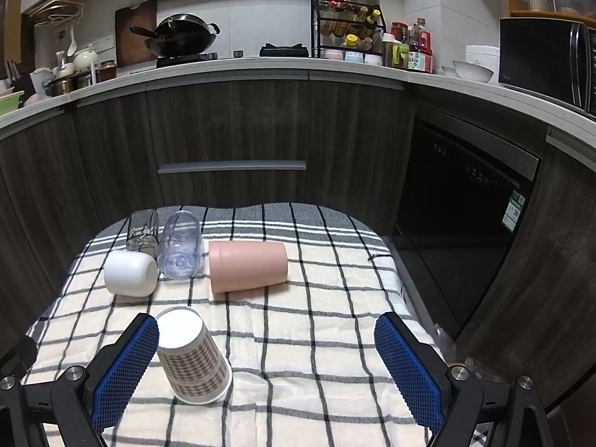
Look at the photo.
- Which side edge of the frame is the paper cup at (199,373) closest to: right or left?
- Left.
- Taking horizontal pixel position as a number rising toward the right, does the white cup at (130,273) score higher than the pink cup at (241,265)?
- No.
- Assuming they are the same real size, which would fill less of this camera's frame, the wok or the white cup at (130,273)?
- The wok.
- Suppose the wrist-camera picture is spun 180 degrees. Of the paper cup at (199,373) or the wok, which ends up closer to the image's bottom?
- The wok.
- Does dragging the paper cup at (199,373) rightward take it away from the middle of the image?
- No.
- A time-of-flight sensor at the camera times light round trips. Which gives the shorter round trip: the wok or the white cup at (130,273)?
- The white cup.
